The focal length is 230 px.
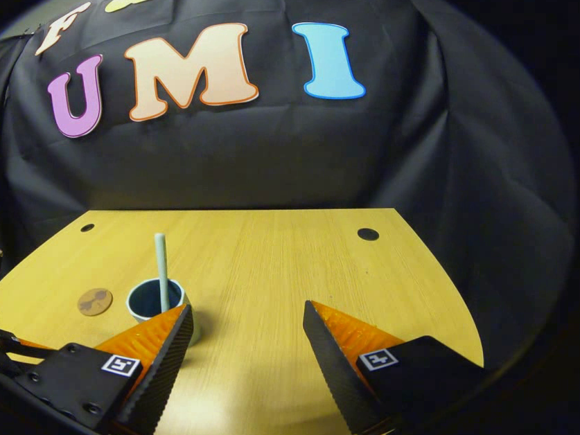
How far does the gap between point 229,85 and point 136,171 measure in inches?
16.34

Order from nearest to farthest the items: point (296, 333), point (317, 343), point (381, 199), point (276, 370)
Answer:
point (317, 343) < point (276, 370) < point (296, 333) < point (381, 199)

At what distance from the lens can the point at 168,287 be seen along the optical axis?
257mm

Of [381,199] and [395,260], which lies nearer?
[395,260]

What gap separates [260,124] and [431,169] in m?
0.57

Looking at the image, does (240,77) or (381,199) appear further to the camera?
(381,199)

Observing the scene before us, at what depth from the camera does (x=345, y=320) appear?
0.395ft

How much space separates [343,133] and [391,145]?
0.16 m

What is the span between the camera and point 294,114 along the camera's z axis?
21.14 inches

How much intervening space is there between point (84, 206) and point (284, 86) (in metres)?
0.80

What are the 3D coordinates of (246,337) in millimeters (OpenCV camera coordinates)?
(-55, 203, 283)

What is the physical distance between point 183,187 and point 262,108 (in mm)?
357

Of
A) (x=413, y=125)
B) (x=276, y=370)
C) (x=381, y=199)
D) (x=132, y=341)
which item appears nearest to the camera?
(x=132, y=341)

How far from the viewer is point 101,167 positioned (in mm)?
509

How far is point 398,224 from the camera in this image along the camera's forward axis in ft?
1.91

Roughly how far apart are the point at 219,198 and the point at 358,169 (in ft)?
1.42

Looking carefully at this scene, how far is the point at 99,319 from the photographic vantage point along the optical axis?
0.24 metres

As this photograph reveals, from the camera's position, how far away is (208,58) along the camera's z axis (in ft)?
1.40

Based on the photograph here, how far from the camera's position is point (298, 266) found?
1.451ft

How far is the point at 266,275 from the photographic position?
1.372 ft

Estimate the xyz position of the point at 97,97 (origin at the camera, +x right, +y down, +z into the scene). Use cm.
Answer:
(-54.1, -41.2, 37.3)

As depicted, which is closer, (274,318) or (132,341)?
(132,341)

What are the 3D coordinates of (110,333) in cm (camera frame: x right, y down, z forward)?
(-28.0, 22.6, 22.9)
